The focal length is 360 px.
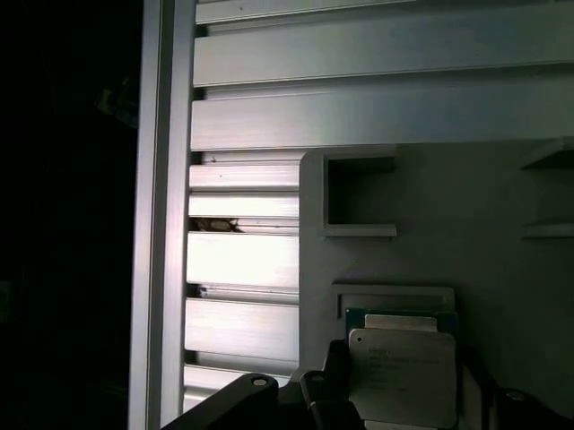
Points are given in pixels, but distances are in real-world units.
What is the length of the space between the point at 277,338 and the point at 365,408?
75mm

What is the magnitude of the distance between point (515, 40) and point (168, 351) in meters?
0.238

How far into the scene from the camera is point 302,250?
18.5cm

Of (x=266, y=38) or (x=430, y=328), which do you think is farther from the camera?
(x=266, y=38)

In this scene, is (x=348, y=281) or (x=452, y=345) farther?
(x=348, y=281)

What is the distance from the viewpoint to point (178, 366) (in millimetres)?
196

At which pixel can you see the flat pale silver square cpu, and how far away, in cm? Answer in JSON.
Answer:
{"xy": [404, 375], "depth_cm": 11.9}

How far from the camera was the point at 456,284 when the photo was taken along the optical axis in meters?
0.167

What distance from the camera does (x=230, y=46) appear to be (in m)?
0.200

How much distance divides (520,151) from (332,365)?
5.19 inches

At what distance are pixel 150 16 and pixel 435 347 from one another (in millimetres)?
223

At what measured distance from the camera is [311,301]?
182 millimetres

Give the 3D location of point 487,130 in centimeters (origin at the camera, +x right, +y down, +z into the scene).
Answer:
(9.8, -4.4, 17.0)

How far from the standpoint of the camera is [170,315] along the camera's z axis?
0.198m

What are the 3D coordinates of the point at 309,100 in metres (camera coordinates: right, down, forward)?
(0.013, -0.065, 0.190)

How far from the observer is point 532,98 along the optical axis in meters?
0.166

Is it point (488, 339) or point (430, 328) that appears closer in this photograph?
point (430, 328)

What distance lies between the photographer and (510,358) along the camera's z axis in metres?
0.162
